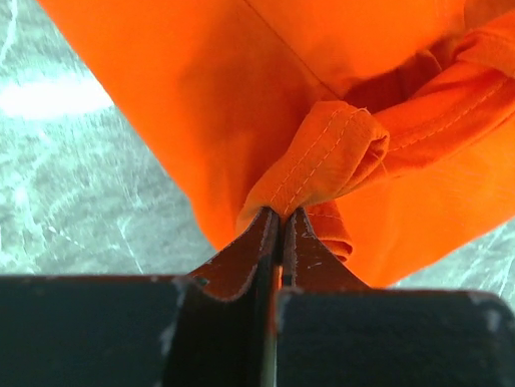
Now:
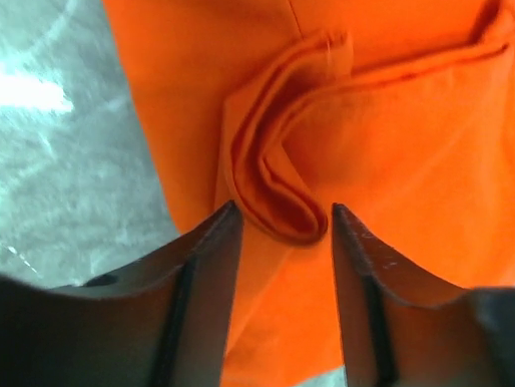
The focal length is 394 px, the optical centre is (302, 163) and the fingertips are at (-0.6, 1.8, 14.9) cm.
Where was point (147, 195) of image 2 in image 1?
[145, 162]
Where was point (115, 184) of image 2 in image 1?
[114, 159]
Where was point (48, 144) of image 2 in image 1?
[46, 136]
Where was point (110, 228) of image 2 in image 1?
[124, 196]
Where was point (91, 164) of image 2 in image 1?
[87, 145]
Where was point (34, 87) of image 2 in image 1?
[15, 90]
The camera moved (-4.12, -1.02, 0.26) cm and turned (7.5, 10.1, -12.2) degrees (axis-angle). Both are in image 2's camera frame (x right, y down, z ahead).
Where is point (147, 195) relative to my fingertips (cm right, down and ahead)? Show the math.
In image 1: (145, 162)
Lens distortion: small
Without the rotation = (145, 162) rotated by (-7.5, -10.1, 12.2) degrees = (56, 172)
Disparity in x = 56 - 147 = -91 px
Pixels from centre = 56 - 302 = -246 px
Depth = (focal length · move right - pixels from centre · move ahead) / disparity = (394 · (-4.12) - (-246) · 0.26) / (-91) = (-1623.28 - (-63.96)) / (-91) = -1559.32 / (-91) = 17.1 cm
Right of the camera = (x - centre x) · depth / focal length = (147 - 302) · 17.1 / 394 = -6.7 cm
Down from the camera = (y - centre y) · depth / focal length = (195 - 163) · 17.1 / 394 = 1.4 cm
Offset = (right, down, depth) - fingertips = (-6.7, 1.4, 17.1) - (-0.6, 1.8, 14.9) = (-6.1, -0.4, 2.2) cm
Between the fingers? no
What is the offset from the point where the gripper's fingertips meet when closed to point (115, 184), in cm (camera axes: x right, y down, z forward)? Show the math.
In image 1: (114, 159)
Lens distortion: small
Without the rotation = (114, 159) rotated by (-7.5, -10.1, 12.2) degrees = (20, 161)
Disparity in x = 20 - 115 = -95 px
Pixels from centre = 20 - 302 = -282 px
Depth = (focal length · move right - pixels from centre · move ahead) / disparity = (394 · (-4.12) - (-282) · 0.26) / (-95) = (-1623.28 - (-73.32)) / (-95) = -1549.96 / (-95) = 16.3 cm
Right of the camera = (x - centre x) · depth / focal length = (115 - 302) · 16.3 / 394 = -7.7 cm
Down from the camera = (y - centre y) · depth / focal length = (184 - 163) · 16.3 / 394 = 0.9 cm
Offset = (right, down, depth) - fingertips = (-7.7, 0.9, 16.3) - (-0.6, 1.8, 14.9) = (-7.1, -0.9, 1.4) cm
Between the fingers? no
